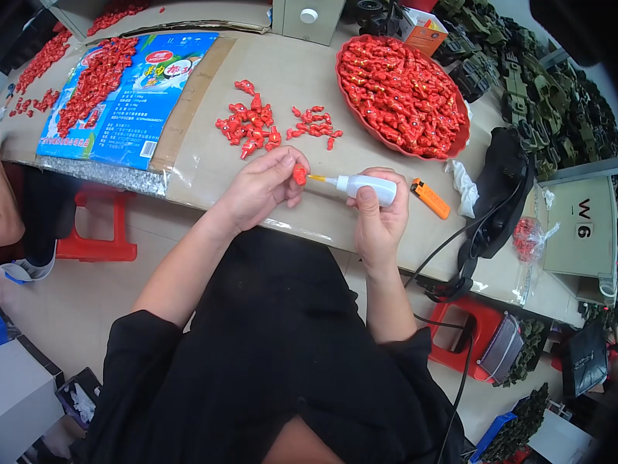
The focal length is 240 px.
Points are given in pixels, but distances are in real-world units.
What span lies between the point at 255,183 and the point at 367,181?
0.114m

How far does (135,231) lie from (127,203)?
15.4 centimetres

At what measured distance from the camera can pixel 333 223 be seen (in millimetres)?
324

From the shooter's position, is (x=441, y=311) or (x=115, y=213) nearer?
(x=115, y=213)

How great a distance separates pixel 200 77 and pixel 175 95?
5.0cm

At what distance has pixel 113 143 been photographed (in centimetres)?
26.9

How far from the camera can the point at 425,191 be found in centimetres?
32.6

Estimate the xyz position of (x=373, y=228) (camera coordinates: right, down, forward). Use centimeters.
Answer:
(6.6, -0.5, 23.7)

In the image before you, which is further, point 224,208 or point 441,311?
point 441,311

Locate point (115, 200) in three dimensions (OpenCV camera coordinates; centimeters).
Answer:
(-88.0, -16.7, 81.9)

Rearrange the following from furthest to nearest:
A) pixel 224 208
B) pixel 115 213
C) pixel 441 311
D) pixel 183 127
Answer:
pixel 441 311 → pixel 115 213 → pixel 183 127 → pixel 224 208

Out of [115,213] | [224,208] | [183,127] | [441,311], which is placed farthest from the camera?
[441,311]

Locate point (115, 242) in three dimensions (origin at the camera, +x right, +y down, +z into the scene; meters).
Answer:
(-0.893, 0.029, 0.829)

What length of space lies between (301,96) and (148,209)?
1003 mm

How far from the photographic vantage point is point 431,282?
40.3 centimetres

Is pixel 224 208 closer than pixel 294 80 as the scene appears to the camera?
Yes

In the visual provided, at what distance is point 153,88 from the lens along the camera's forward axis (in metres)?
0.281

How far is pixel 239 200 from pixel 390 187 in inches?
6.14

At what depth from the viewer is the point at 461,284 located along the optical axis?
344mm

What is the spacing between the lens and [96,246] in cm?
83.4

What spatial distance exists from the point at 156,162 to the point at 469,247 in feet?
1.661

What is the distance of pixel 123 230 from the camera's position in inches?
33.76

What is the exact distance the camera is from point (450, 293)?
36.7 cm
